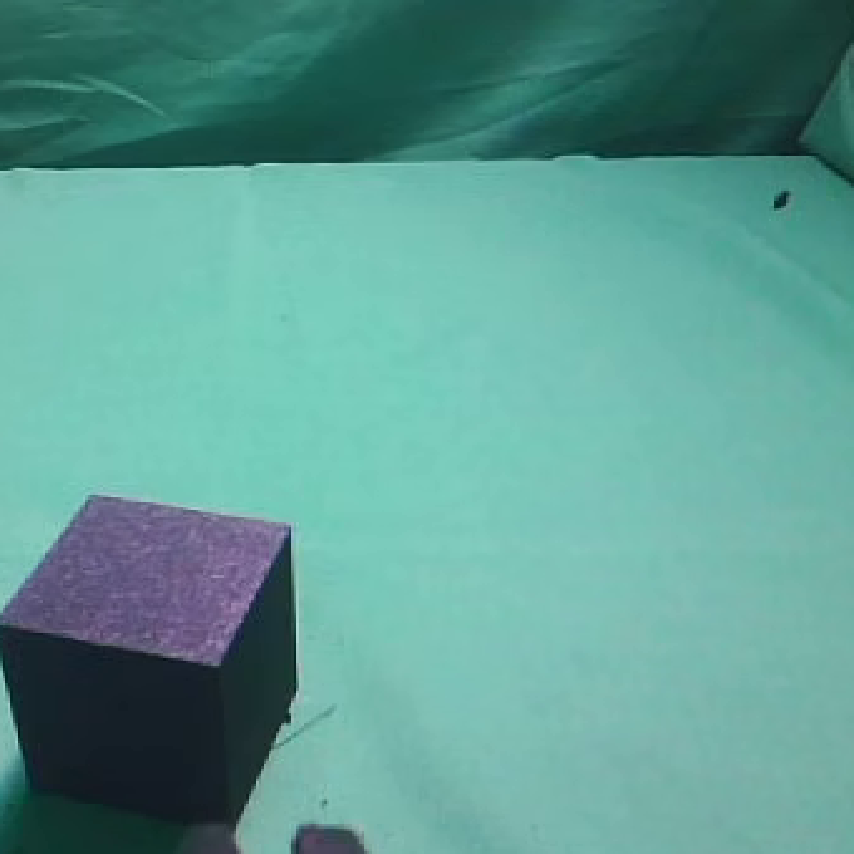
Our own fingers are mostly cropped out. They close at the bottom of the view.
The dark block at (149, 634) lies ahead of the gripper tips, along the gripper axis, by 14cm.
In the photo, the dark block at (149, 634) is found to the left of the gripper.
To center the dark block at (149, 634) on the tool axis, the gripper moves 2cm to the left and 5cm down.
